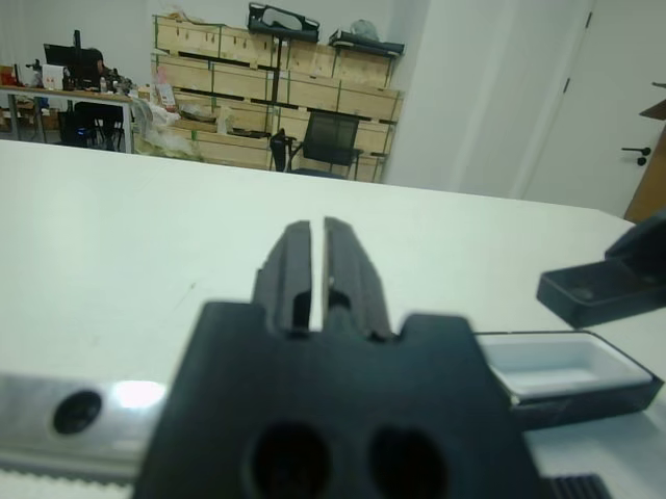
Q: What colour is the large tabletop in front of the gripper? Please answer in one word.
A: White
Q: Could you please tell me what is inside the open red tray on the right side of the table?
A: The open tray on the right is not red; it is black on the outside with a white interior, and it looks empty.
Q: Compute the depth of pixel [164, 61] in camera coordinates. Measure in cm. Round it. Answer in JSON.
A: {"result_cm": 240}
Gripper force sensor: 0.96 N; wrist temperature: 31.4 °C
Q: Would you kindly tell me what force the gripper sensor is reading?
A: The gripper force sensor is reading 0.96 N.
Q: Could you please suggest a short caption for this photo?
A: Robot gripper over a tabletop
